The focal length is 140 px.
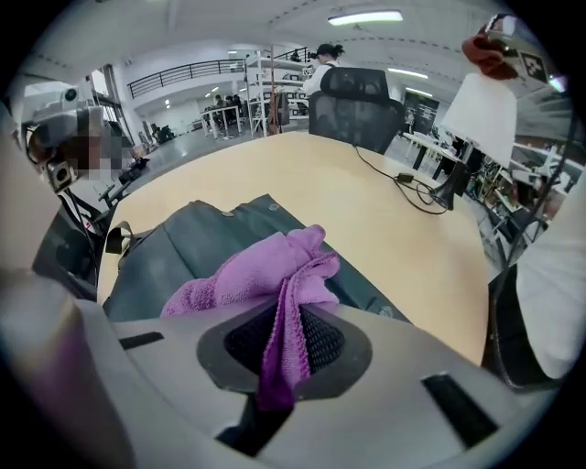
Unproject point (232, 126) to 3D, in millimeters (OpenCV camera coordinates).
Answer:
(-1927, -3477, 3819)

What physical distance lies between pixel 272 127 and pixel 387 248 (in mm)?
2275

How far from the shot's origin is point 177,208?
0.911 feet

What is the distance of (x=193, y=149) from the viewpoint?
9.222 feet

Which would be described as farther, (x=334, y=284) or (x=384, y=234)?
(x=384, y=234)

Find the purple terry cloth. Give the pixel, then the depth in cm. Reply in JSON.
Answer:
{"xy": [244, 275], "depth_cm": 10.3}

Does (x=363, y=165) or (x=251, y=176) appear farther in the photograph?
(x=363, y=165)

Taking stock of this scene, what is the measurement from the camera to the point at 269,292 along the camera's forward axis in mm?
102

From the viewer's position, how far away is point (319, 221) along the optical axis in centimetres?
23.8

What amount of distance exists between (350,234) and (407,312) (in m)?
0.144

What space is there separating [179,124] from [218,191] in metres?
5.715

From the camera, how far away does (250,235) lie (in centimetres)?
18.6

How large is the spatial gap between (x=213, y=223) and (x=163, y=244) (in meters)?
0.073

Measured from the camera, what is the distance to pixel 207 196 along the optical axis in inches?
11.87

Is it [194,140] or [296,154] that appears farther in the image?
[194,140]

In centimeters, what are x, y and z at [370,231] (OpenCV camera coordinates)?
(14.3, 0.2, 22.3)

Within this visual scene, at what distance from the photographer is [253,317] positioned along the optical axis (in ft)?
0.238

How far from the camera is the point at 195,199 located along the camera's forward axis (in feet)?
0.973
